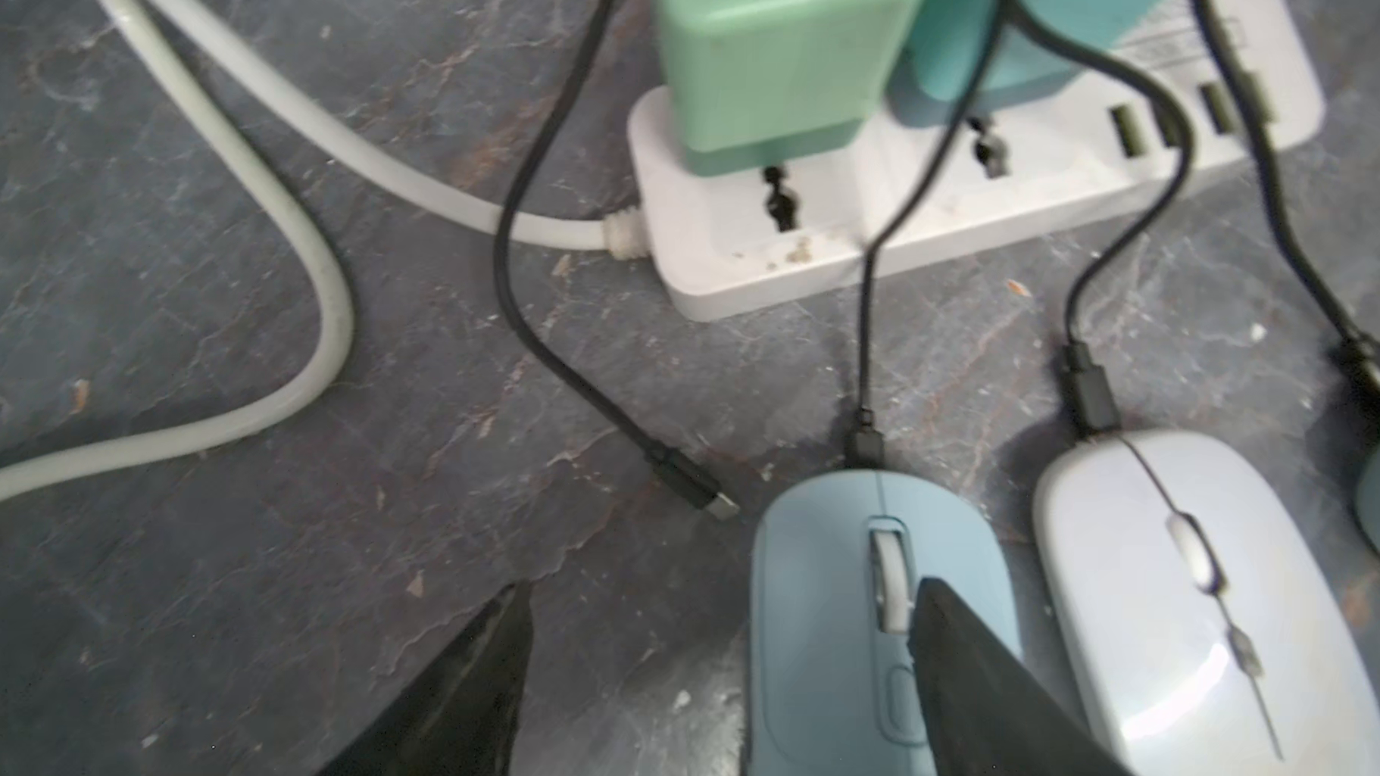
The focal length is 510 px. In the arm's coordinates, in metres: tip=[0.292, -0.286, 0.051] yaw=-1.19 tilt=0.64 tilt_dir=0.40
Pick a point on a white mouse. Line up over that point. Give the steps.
White mouse: pixel (1163, 602)
Spot straight below the gripper: (719, 565)
Gap right in the image ≈ 0.097 m
Gap up in the image ≈ -0.001 m
Image right, in the arm's axes = (cos(yaw), sin(yaw)) = (cos(-1.19), sin(-1.19)) = (0.372, -0.928)
Image up, in the arm's axes = (-sin(yaw), cos(yaw)) = (0.928, 0.372)
Move = gap right × image right + gap up × image up = 0.097 × (0.372, -0.928) + (-0.001) × (0.928, 0.372) = (0.035, -0.090) m
New position = tip + move = (0.292, -0.286) + (0.035, -0.090) = (0.327, -0.376) m
Distance to move = √(0.035² + (-0.090)²) = 0.097 m
Lined up before moving (within 0.02 m)? 0.097 ≥ 0.02, so no
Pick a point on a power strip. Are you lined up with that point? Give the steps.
Power strip: pixel (848, 223)
Spot straight below the gripper: (719, 565)
Gap right in the image ≈ 0.030 m
Gap up in the image ≈ 0.076 m
Image right, in the arm's axes = (cos(yaw), sin(yaw)) = (cos(-1.19), sin(-1.19)) = (0.372, -0.928)
Image up, in the arm's axes = (-sin(yaw), cos(yaw)) = (0.928, 0.372)
Move = gap right × image right + gap up × image up = 0.030 × (0.372, -0.928) + 0.076 × (0.928, 0.372) = (0.082, 0.000) m
New position = tip + move = (0.292, -0.286) + (0.082, 0.000) = (0.374, -0.286) m
Distance to move = √(0.082² + 0.000²) = 0.082 m
Lined up (within 0.02 m)? 0.082 ≥ 0.02, so no
